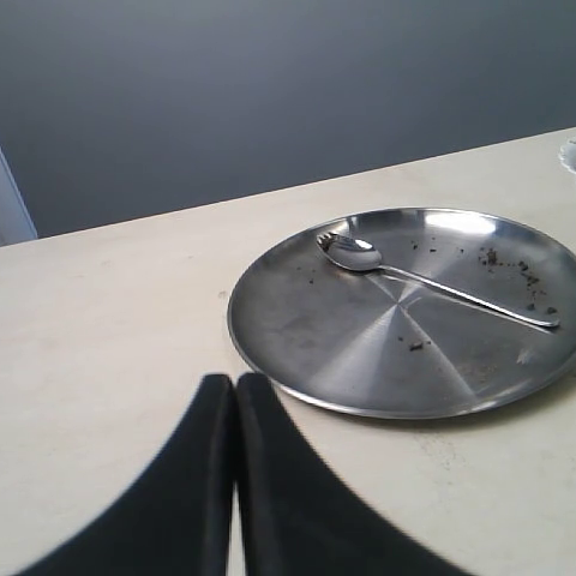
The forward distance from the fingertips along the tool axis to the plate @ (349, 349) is 28.2 centimeters.
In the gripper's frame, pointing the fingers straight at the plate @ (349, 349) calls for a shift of 8.8 centimeters to the right and 14.1 centimeters down.
